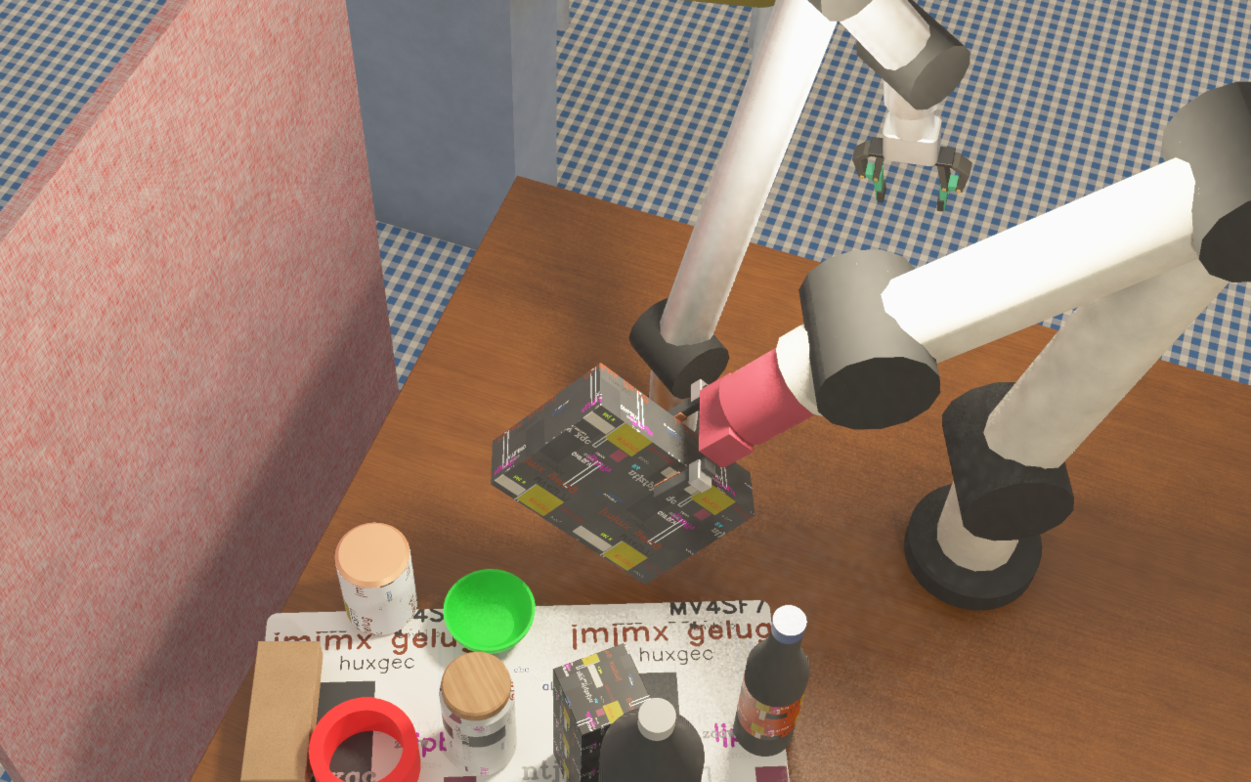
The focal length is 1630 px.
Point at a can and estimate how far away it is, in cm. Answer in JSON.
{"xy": [376, 578], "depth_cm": 159.5}
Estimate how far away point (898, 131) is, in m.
1.615
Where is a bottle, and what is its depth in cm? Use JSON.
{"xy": [773, 686], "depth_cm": 149.8}
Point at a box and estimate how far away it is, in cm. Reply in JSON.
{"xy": [591, 708], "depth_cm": 143.8}
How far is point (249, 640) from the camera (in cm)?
227.3
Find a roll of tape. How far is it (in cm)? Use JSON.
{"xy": [362, 720], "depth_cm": 159.8}
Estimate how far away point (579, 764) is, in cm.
148.3
